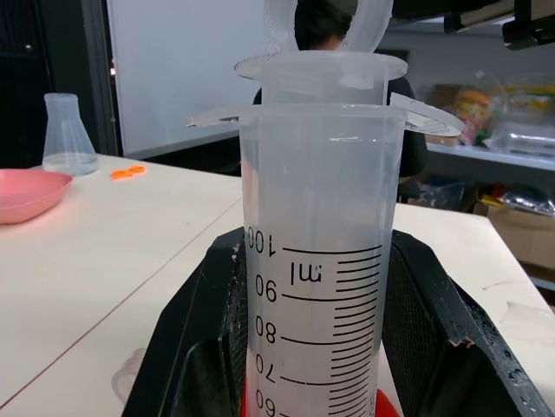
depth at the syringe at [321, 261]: 74mm.
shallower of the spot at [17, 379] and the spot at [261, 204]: The spot at [261, 204].
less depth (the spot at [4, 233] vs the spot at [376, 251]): The spot at [376, 251].
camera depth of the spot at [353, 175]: 72mm.
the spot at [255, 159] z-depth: 77mm.
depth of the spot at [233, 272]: 75mm.
